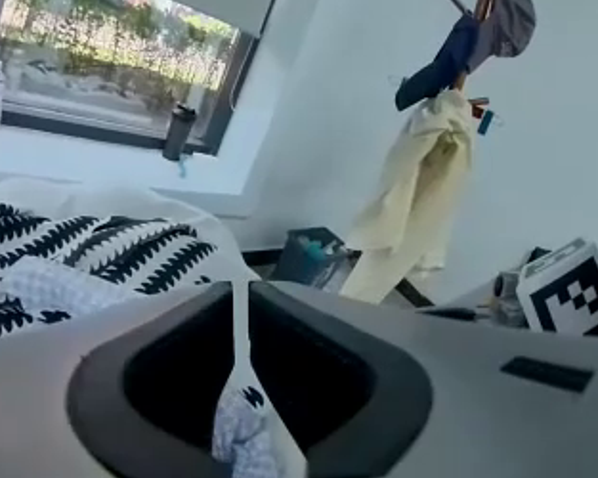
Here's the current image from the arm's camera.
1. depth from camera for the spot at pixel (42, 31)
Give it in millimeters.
~495 millimeters
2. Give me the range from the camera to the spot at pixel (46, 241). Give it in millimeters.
~404 millimeters
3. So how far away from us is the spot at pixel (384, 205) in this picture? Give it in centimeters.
~62.1 centimeters
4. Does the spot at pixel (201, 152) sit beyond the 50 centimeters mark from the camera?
Yes
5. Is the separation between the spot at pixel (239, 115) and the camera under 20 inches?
No
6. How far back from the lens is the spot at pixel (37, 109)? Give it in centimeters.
~62.4 centimeters
